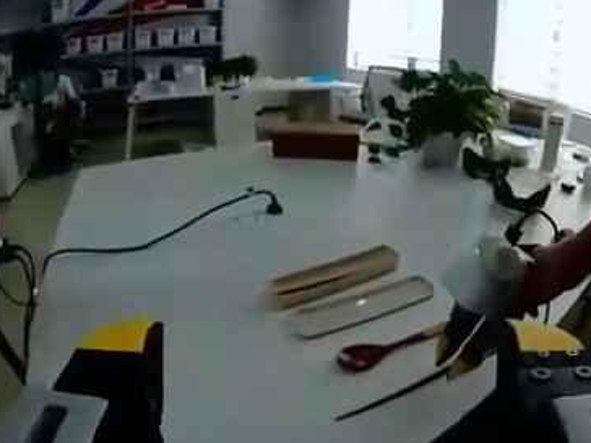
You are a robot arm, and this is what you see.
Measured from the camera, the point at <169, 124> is 4922 mm away.
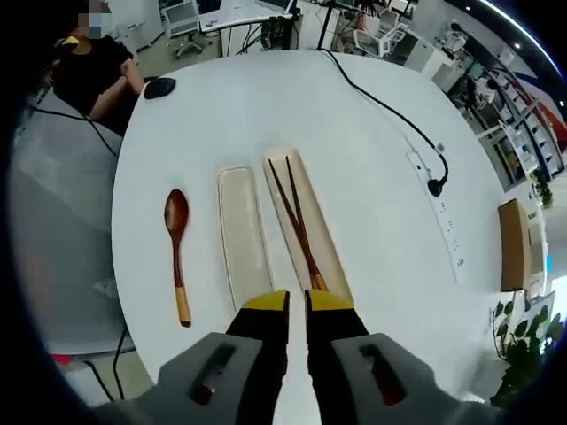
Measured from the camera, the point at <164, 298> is 183 mm away.
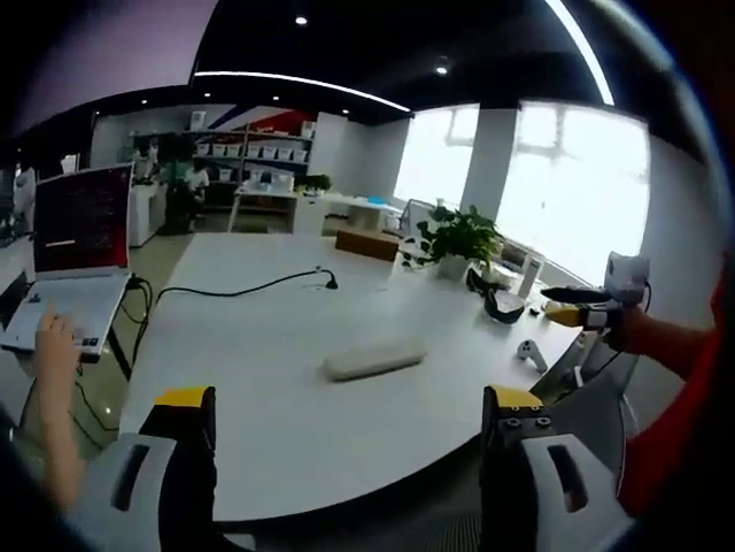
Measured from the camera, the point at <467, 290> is 1035 mm away.
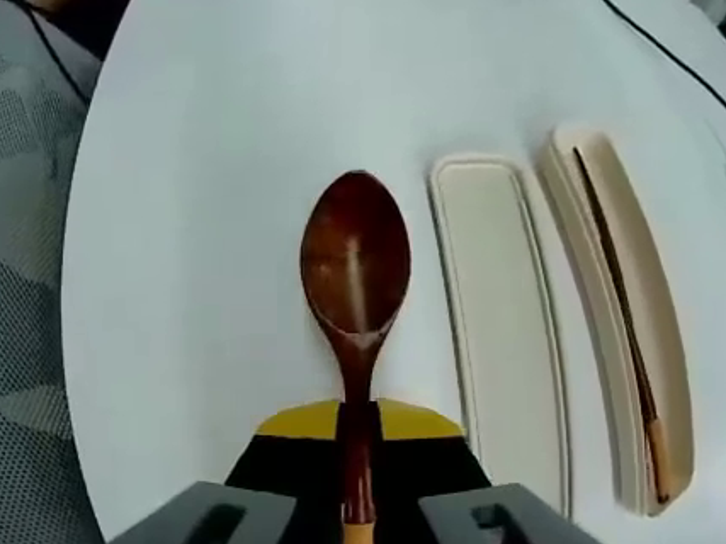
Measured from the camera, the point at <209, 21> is 215 mm away.
